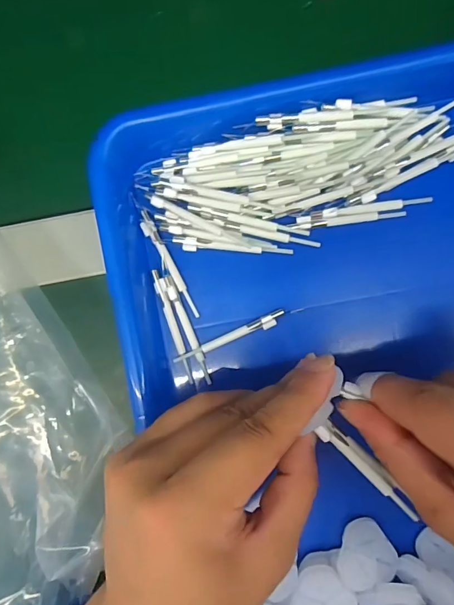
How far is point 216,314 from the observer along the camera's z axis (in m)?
0.260

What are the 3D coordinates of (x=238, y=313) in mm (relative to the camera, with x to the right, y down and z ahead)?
(7, 7, 262)

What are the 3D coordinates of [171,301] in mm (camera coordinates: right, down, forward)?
(-33, 0, 253)

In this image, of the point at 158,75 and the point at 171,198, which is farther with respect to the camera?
the point at 158,75

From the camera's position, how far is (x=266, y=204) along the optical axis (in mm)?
244

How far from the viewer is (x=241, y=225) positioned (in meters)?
0.251

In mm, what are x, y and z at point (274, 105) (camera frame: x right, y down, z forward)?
(26, -109, 244)

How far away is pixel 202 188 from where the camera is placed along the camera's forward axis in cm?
24.5

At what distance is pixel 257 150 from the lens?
0.797 ft

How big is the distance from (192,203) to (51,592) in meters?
0.251

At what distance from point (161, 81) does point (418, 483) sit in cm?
100.2

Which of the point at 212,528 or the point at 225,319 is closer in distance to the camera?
the point at 212,528

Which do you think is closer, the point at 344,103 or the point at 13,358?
the point at 344,103

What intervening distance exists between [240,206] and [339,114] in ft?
0.236

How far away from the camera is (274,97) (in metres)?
0.242

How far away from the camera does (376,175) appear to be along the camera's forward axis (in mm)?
244

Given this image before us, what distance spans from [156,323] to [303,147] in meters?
0.131

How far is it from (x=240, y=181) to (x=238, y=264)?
0.157 ft

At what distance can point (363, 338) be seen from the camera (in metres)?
0.287

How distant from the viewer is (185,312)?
0.837ft

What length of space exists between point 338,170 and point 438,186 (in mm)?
62

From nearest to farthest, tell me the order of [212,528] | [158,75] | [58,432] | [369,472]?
[212,528], [369,472], [58,432], [158,75]

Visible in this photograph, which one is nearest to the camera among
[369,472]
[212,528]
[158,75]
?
[212,528]
